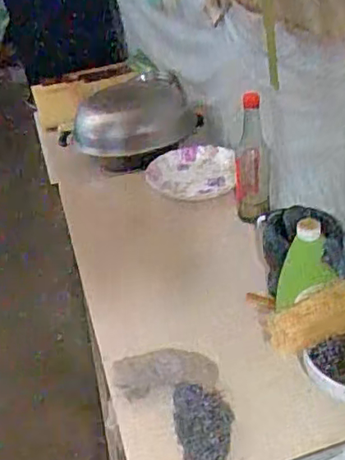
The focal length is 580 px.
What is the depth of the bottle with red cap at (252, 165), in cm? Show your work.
Opposite edges: (252, 90), (252, 223)
True span ≈ 24.0 cm
Span in the image = 223 - 90 = 133 px
Depth = focal length × true span / span in the image = 580 × 24.0 / 133 = 104.7 cm
